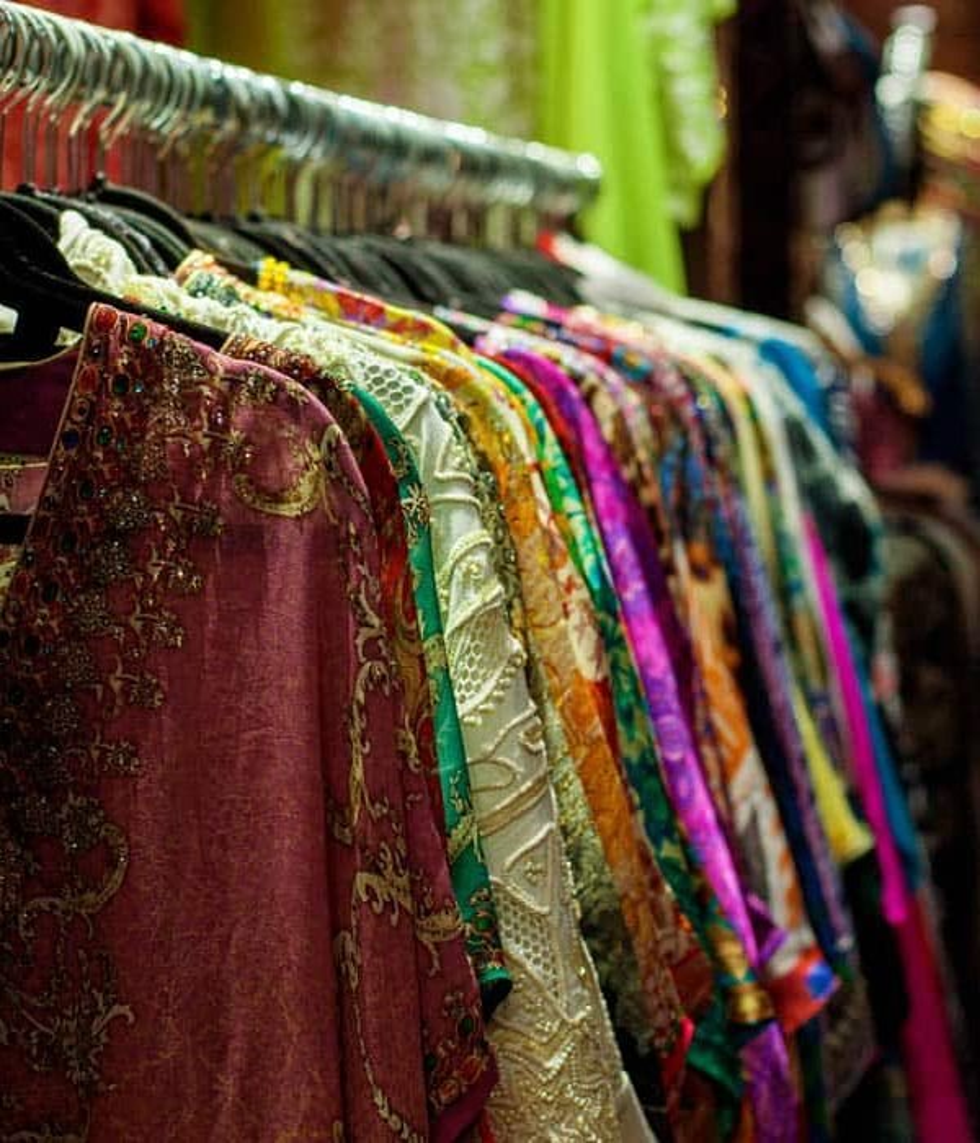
**Of the two, the teal green garment at x=448, y=725 and the magenta garment at x=668, y=722, which is closest to the camera?
A) the magenta garment B) the teal green garment**
B

**Of the two, the pink satin garment at x=858, y=735 and the surface at x=231, y=2, which is closest to the camera?
A) the surface at x=231, y=2 B) the pink satin garment at x=858, y=735**
B

**The surface at x=106, y=575 — depth?
A) 2.19m B) 4.74m**
A

